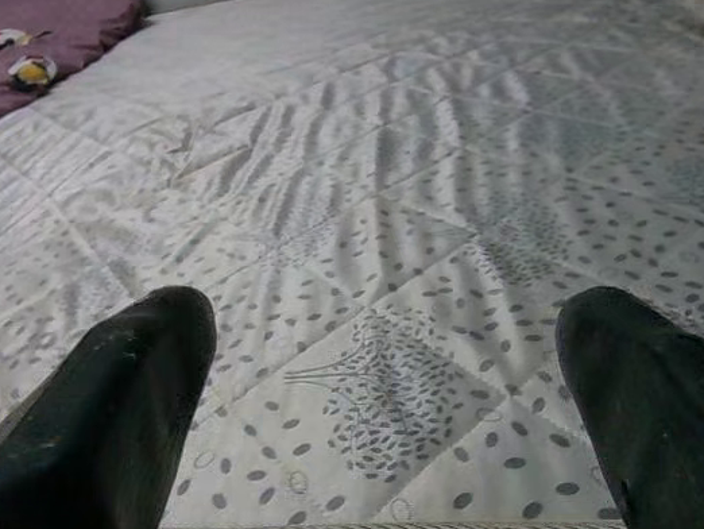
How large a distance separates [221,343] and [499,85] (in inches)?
16.60

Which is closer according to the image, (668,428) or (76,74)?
(668,428)

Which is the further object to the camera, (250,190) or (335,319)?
(250,190)

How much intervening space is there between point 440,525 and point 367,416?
0.213 feet

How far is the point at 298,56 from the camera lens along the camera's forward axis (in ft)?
2.697

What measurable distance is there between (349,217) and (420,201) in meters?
0.055

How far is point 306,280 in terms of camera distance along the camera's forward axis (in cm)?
36.2

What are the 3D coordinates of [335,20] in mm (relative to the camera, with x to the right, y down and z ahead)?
(-30, -428, 977)

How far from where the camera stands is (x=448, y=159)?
46.6 cm

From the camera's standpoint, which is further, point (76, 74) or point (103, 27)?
point (103, 27)

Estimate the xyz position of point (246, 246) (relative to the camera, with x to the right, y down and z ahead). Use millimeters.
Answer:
(-79, -13, 412)

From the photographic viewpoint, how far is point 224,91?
751 millimetres

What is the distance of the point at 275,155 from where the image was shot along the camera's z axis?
539 mm

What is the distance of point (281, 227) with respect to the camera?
42.4cm

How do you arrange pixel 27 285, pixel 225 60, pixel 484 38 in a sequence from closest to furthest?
pixel 27 285, pixel 484 38, pixel 225 60

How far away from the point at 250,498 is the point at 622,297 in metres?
0.202

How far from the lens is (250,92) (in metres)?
0.723

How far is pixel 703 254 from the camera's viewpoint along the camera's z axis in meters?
0.318

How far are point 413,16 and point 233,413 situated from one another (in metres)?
0.804

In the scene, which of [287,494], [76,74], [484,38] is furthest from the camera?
[76,74]

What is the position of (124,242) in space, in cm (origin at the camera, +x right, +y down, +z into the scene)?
(-18.7, -1.8, 45.3)

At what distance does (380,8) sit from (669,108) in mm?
648

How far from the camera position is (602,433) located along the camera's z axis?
0.084 m
